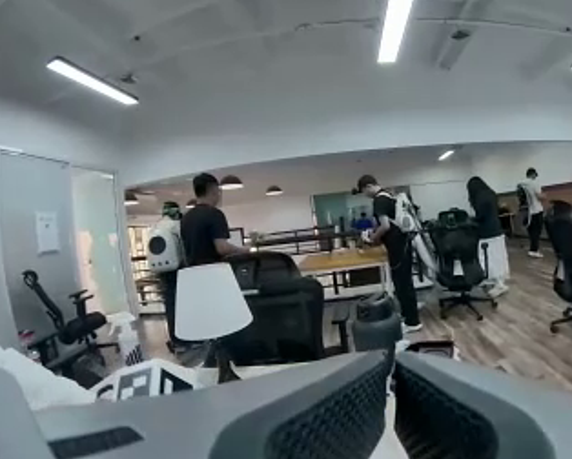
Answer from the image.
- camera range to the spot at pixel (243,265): 4ft
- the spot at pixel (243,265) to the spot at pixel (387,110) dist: 11ft
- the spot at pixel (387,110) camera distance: 11ft
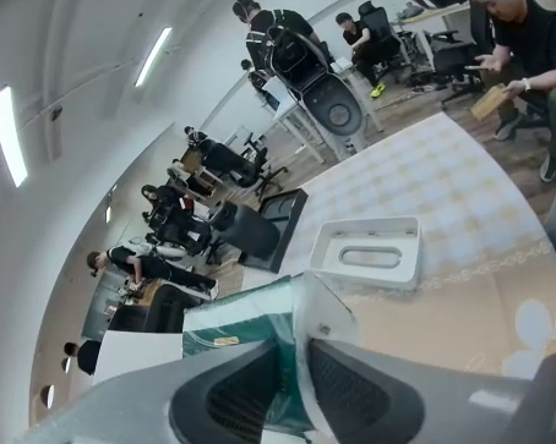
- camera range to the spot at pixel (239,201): 12ft
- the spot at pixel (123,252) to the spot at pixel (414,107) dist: 12ft
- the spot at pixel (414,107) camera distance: 5ft
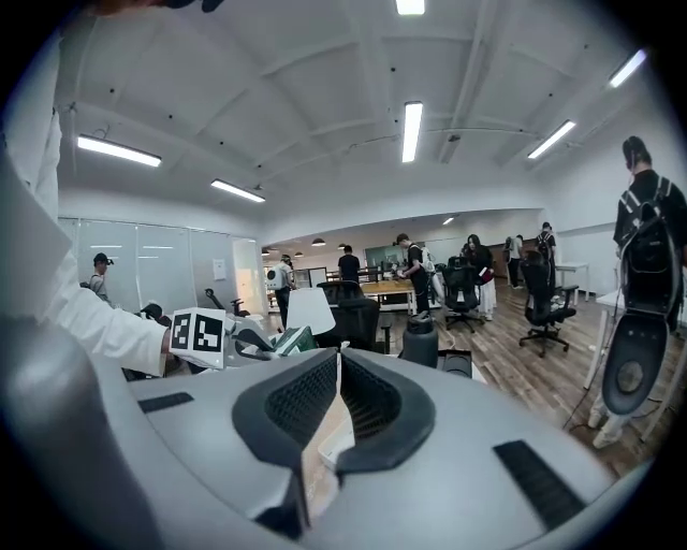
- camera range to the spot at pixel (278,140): 8ft
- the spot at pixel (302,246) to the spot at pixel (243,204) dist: 8ft
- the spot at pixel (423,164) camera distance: 10ft
